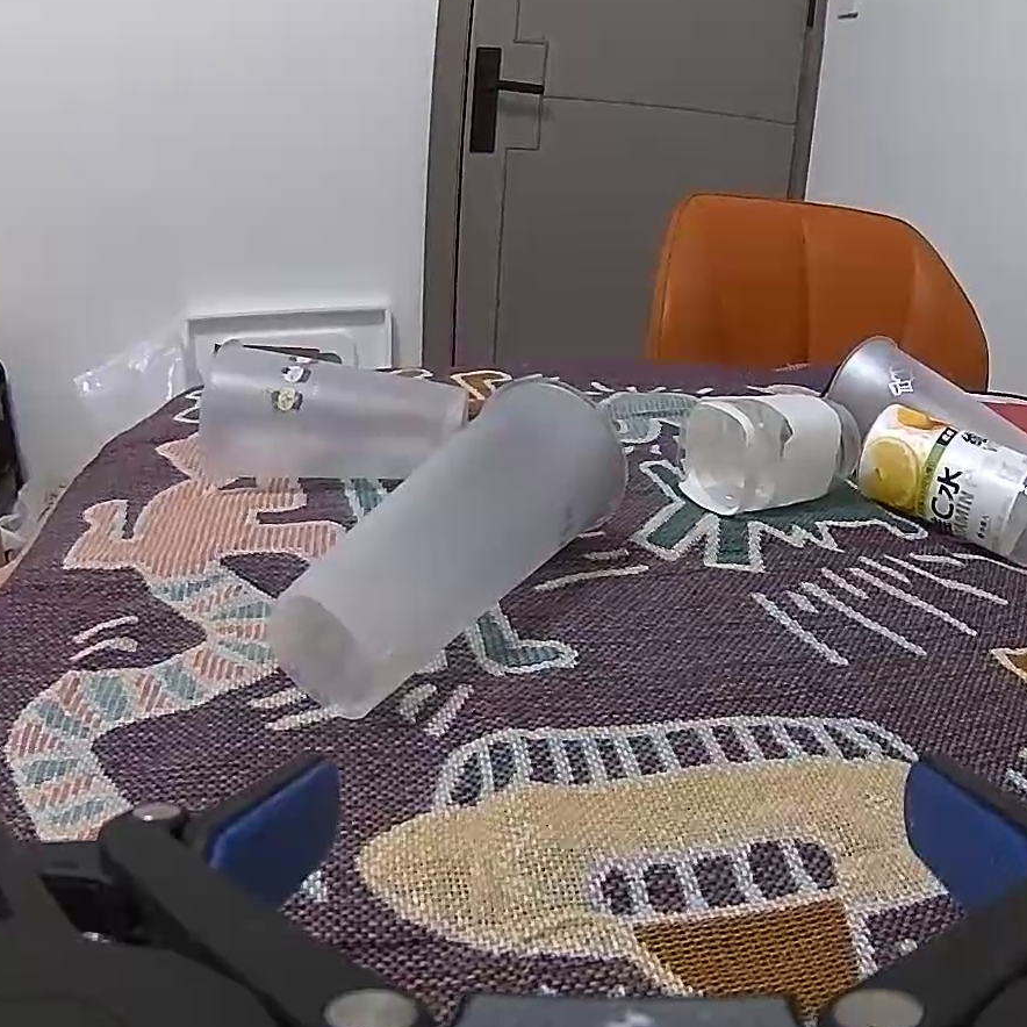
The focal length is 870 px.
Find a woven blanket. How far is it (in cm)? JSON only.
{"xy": [694, 687], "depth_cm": 35.1}
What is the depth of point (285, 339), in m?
1.722
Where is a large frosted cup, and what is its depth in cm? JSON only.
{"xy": [450, 536], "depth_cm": 34.6}
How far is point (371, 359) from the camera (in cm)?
179.7
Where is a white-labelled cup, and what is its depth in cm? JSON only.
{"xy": [758, 454], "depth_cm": 46.8}
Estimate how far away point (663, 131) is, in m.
1.767
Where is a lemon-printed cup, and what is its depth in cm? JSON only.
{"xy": [961, 483], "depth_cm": 47.3}
